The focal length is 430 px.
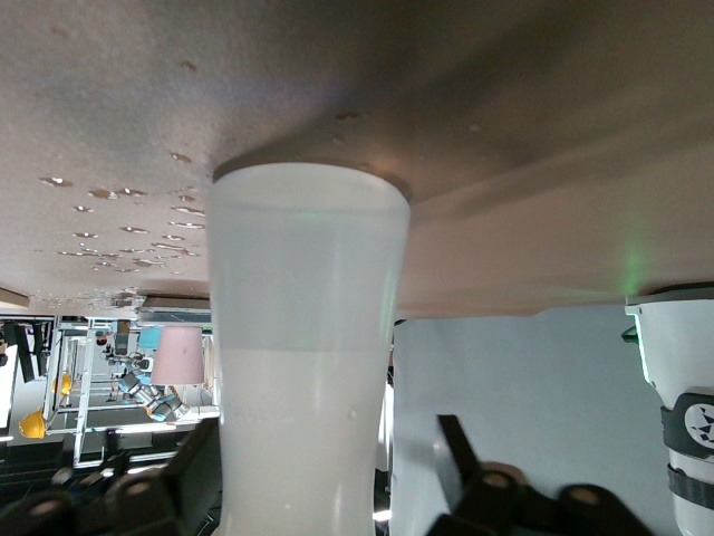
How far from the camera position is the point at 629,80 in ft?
0.271

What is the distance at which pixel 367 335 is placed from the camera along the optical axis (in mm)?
132

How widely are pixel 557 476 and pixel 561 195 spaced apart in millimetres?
1533

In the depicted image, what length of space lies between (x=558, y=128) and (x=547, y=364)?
1.515 meters

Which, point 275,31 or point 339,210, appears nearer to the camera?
point 275,31

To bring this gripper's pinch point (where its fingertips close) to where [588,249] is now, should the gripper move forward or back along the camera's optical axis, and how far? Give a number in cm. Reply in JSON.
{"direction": "forward", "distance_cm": 7.9}

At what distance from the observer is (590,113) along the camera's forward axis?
9.5cm

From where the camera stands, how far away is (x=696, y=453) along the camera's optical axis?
375 millimetres

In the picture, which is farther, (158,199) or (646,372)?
(646,372)

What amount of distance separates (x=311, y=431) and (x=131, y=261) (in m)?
0.248

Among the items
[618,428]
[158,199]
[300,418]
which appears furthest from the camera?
[618,428]

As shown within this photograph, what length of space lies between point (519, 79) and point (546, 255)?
0.647ft

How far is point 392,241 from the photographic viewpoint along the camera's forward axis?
13.9cm

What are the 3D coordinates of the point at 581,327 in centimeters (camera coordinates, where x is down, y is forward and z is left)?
(18.3, 135.5, -70.1)

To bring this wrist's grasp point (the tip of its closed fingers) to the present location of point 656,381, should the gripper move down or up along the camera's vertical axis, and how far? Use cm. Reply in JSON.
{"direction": "down", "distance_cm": 5.0}

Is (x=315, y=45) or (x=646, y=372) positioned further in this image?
(x=646, y=372)

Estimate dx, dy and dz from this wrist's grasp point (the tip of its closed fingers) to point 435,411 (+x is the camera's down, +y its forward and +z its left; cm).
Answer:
(57.7, 177.6, -35.2)

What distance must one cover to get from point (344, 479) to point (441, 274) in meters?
0.240

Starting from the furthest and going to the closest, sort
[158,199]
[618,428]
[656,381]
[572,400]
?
1. [572,400]
2. [618,428]
3. [656,381]
4. [158,199]

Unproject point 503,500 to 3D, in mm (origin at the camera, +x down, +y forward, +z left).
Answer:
(55, 101, -34)

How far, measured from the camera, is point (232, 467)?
130 mm

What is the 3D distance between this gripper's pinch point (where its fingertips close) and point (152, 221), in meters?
0.122

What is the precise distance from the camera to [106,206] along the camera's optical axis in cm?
17.3

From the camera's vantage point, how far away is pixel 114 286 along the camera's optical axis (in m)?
0.492

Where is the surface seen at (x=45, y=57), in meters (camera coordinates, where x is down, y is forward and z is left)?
(-0.039, 0.079, 0.058)

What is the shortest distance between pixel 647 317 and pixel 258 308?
16.93 inches

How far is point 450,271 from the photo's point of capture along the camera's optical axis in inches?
13.14
